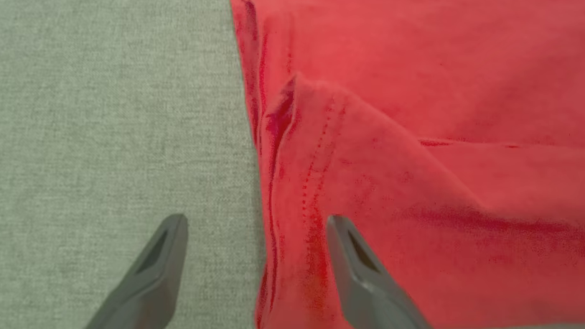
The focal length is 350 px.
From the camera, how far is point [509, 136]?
171 mm
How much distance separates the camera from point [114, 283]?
113 mm
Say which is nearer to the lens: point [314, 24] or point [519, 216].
Point [519, 216]
